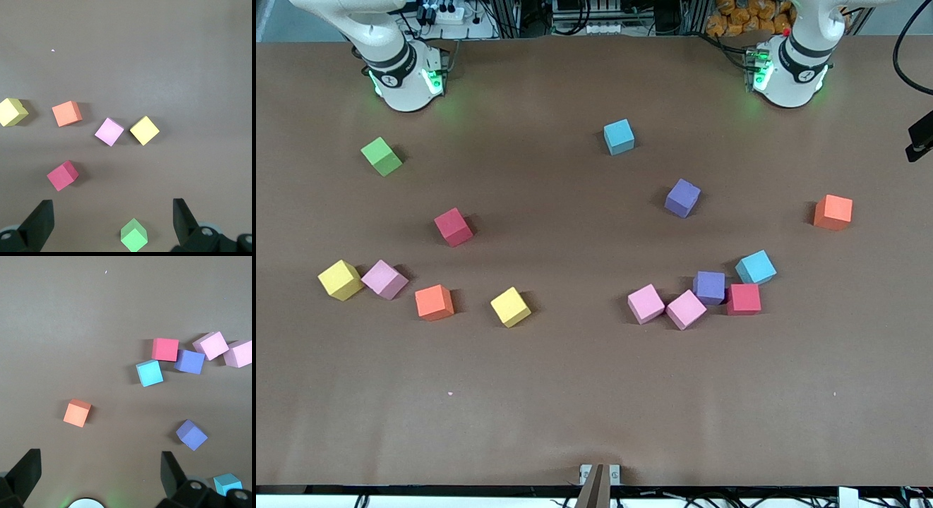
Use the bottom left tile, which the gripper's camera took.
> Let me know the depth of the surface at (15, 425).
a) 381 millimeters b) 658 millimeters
b
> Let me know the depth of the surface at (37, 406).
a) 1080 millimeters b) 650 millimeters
b
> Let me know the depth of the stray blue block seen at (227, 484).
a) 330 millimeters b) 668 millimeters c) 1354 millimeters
b
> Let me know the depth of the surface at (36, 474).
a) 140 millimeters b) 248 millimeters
a
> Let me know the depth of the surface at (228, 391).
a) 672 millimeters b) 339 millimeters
a
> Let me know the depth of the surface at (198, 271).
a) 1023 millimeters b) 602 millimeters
b
